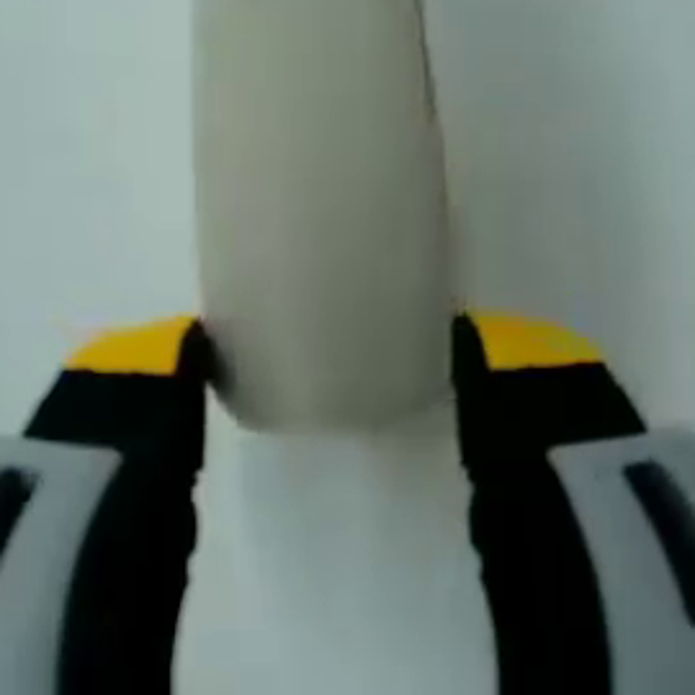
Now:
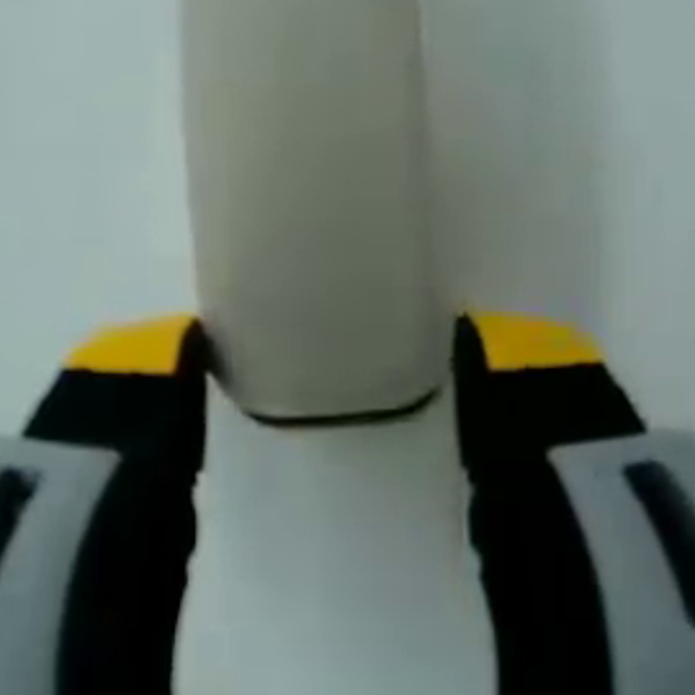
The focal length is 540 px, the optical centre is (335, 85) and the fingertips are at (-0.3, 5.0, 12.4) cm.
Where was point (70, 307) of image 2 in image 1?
[81, 319]
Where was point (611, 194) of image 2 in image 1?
[634, 190]
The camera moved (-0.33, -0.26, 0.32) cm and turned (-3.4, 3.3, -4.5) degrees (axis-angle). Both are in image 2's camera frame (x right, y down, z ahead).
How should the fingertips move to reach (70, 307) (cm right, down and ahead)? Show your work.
In image 1: (81, 319)
Lens distortion: too large to triangulate
Depth by eye ≈ 13.8 cm
Right of the camera ≈ -8.0 cm
Down from the camera ≈ 6.7 cm
Offset = (right, down, depth) - fingertips = (-8.0, 6.7, 13.8) - (-0.3, 5.0, 12.4) = (-7.7, 1.7, 1.4) cm
If I closed now, would that point be between the fingertips? no
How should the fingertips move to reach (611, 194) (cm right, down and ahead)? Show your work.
In image 1: (634, 190)
Lens distortion: too large to triangulate
Depth by eye ≈ 13.9 cm
Right of the camera ≈ 8.0 cm
Down from the camera ≈ 3.2 cm
Offset = (right, down, depth) - fingertips = (8.0, 3.2, 13.9) - (-0.3, 5.0, 12.4) = (8.3, -1.8, 1.5) cm
If I closed now, would that point be between the fingertips? no
